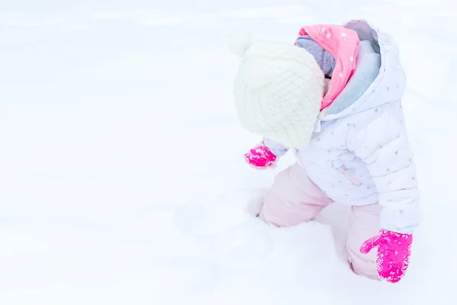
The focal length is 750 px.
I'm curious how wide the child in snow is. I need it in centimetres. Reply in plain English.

Just about 32 centimeters.

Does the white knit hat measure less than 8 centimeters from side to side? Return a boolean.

False

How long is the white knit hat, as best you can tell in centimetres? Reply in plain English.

That's around 25 centimeters.

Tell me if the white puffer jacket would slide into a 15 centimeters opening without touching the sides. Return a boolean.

False

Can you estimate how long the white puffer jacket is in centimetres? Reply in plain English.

I'd put the white puffer jacket at 42 centimeters.

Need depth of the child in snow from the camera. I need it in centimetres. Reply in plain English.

It's roughly 155 centimeters from the lens.

